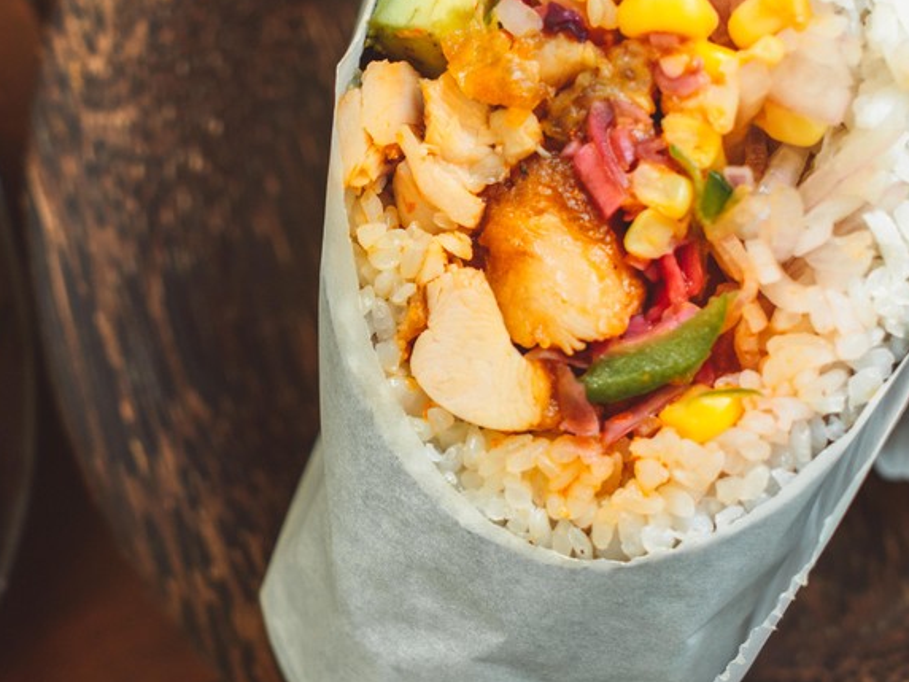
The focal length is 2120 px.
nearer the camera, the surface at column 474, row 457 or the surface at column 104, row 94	surface at column 474, row 457
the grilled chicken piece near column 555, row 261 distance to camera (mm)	219
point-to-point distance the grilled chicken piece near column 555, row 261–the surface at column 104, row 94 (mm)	88
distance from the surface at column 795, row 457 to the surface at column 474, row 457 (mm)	34
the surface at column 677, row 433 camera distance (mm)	222
